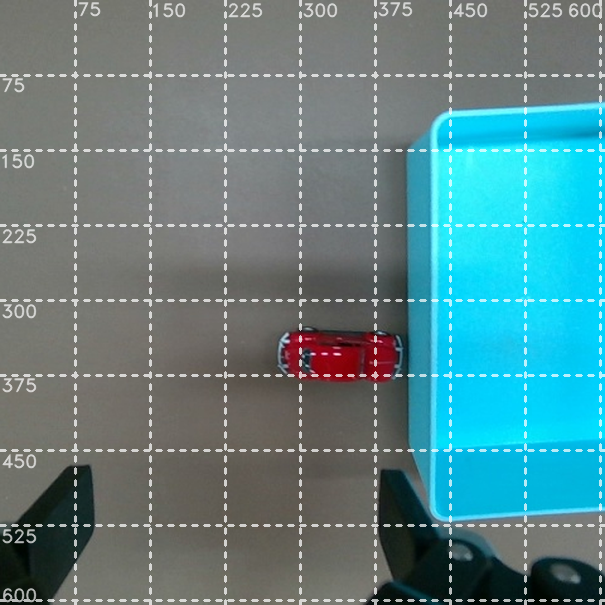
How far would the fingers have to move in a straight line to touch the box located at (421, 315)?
The separation between the fingertips and the box located at (421, 315) measures 28.0 cm.

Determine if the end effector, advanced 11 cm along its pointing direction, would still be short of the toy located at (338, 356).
yes

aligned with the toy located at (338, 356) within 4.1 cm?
no

